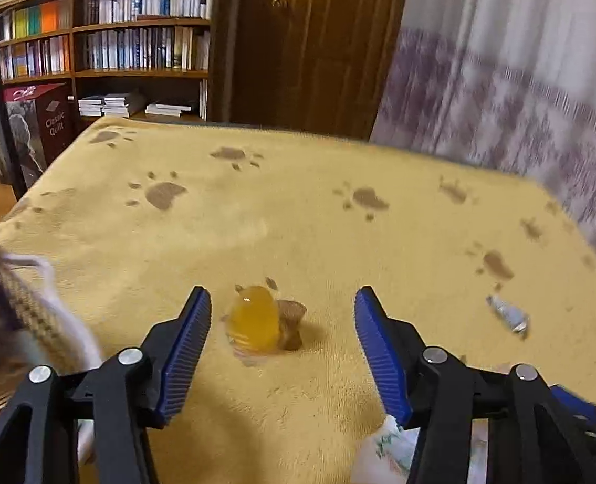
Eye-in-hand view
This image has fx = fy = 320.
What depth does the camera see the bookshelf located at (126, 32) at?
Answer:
47 inches
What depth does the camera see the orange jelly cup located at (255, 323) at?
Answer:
8 inches
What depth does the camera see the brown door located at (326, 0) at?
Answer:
50 inches
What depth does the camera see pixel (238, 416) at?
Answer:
7 inches
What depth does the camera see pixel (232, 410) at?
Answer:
7 inches
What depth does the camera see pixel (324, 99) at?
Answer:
64 inches
